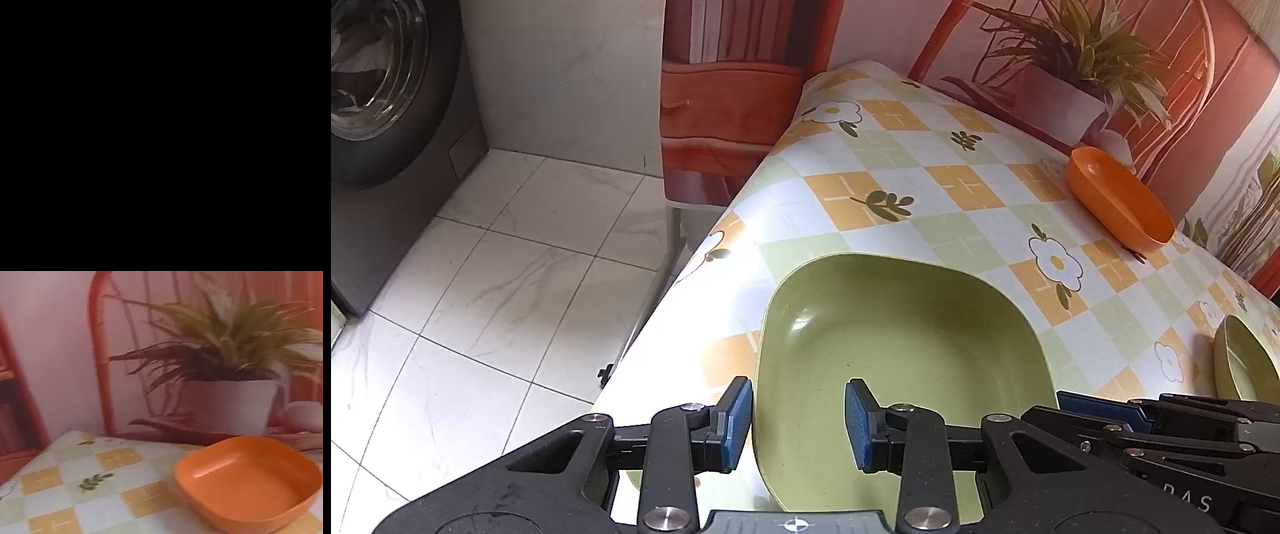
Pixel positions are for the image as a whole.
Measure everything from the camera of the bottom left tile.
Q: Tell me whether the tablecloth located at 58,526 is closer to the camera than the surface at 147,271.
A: Yes.
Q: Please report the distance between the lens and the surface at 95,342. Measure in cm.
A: Approximately 55.9 cm.
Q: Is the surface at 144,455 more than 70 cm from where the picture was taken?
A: No.
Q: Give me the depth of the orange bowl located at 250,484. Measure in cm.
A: Approximately 41.7 cm.
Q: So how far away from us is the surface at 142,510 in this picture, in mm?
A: Approximately 400 mm.
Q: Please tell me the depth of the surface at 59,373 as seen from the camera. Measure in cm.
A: Approximately 59.7 cm.
